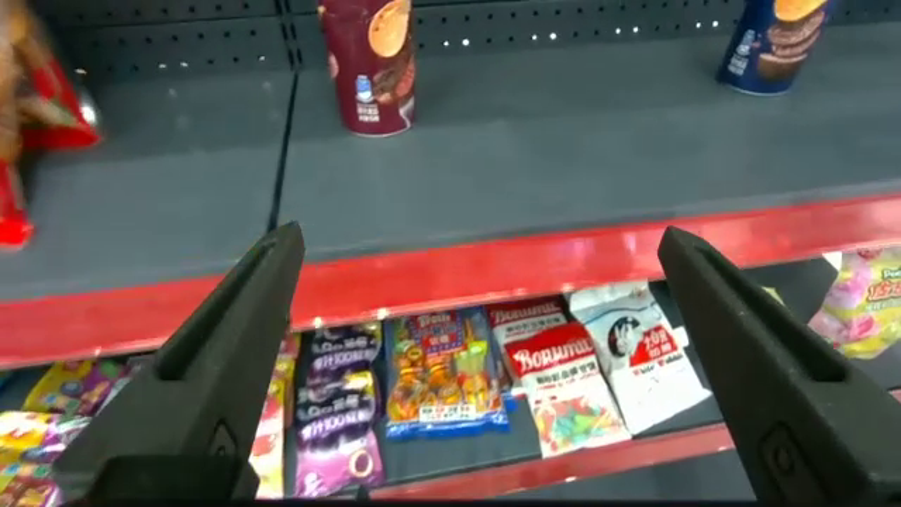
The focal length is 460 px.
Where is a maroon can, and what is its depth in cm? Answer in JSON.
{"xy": [363, 23], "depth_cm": 31.4}
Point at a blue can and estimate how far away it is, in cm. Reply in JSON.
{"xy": [780, 23], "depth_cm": 37.8}
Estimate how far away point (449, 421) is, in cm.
59.7
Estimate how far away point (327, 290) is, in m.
0.283
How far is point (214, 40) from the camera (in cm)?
46.3
